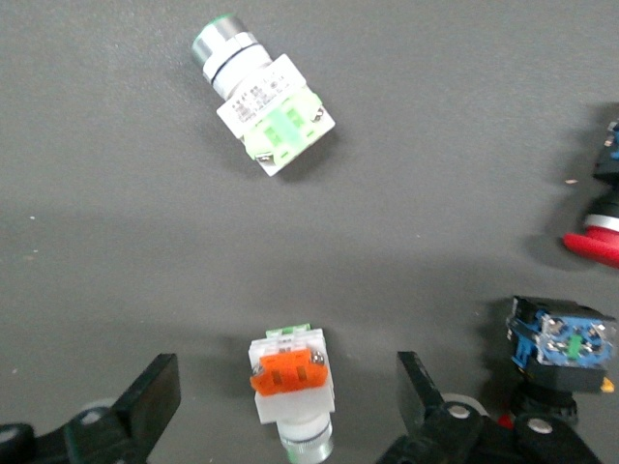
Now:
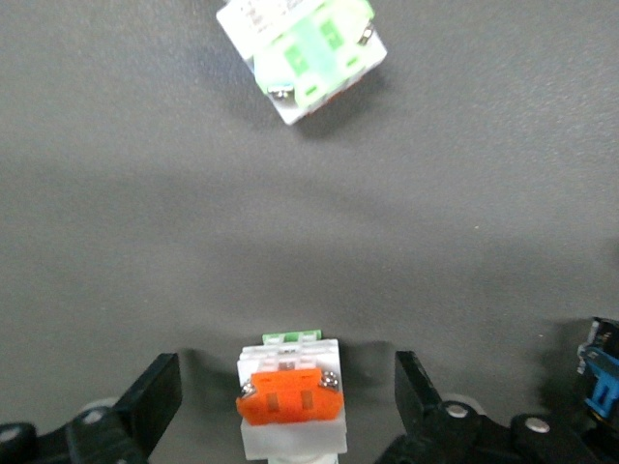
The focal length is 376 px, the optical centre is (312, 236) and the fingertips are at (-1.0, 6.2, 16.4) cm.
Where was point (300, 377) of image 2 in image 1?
[295, 357]
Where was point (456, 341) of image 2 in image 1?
[413, 323]
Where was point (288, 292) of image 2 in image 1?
[283, 297]
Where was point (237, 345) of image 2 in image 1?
[247, 339]
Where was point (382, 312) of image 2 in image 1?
[355, 306]
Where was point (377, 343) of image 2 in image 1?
[353, 329]
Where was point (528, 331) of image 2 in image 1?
[467, 311]
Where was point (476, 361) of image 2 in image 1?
[430, 337]
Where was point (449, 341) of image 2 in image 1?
[408, 324]
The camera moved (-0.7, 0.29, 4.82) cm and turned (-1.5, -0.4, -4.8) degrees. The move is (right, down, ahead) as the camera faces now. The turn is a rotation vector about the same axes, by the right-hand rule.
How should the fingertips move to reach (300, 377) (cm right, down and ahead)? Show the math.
Same point in image 1: (295, 357)
Lens distortion: small
Corrected for the turn = (295, 357) rotated by (1.5, 0.4, 4.8) degrees = (288, 344)
Parallax in y = 344 − 377 = -33 px
Pixels from centre = 344 − 236 = 108 px
Depth = (focal length × move down − pixels from centre × move ahead) / parallax = (376 × 0.29 − 108 × 4.82) / (-33) = (109.04 − 520.56) / (-33) = -411.52 / (-33) = 12.5 cm
Right of the camera = (x − centre x) × depth / focal length = (300 − 312) × 12.5 / 376 = -0.4 cm
Down from the camera = (y − centre y) × depth / focal length = (377 − 236) × 12.5 / 376 = 4.7 cm
Offset = (right, down, depth) − fingertips = (-0.4, 4.7, 12.5) − (-1.0, 6.2, 16.4) = (0.6, -1.5, -3.9) cm
Between the fingers? no
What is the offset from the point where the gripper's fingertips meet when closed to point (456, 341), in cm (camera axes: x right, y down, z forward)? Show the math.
Same point in image 1: (413, 323)
Lens distortion: small
Corrected for the turn = (413, 323) rotated by (1.5, 0.4, 4.8) degrees = (408, 321)
Parallax in x = 408 − 456 = -48 px
Pixels from centre = 408 − 312 = 96 px
Depth = (focal length × move right − pixels from centre × move ahead) / parallax = (376 × (-0.7) − 96 × 4.82) / (-48) = (-263.2 − 462.72) / (-48) = -725.92 / (-48) = 15.1 cm
Right of the camera = (x − centre x) × depth / focal length = (456 − 312) × 15.1 / 376 = 5.8 cm
Down from the camera = (y − centre y) × depth / focal length = (341 − 236) × 15.1 / 376 = 4.2 cm
Offset = (right, down, depth) − fingertips = (5.8, 4.2, 15.1) − (-1.0, 6.2, 16.4) = (6.8, -2.0, -1.3) cm
Between the fingers? no
